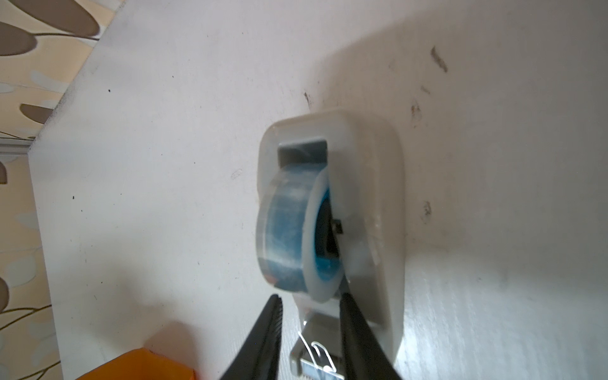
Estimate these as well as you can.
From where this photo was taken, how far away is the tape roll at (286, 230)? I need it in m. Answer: Around 0.069 metres.
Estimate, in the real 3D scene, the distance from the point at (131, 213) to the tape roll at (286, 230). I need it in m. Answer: roughly 0.298 metres
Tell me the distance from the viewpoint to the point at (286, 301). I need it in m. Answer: I'd estimate 0.155 metres.
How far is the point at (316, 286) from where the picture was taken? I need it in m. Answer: Somewhere near 0.073 metres.
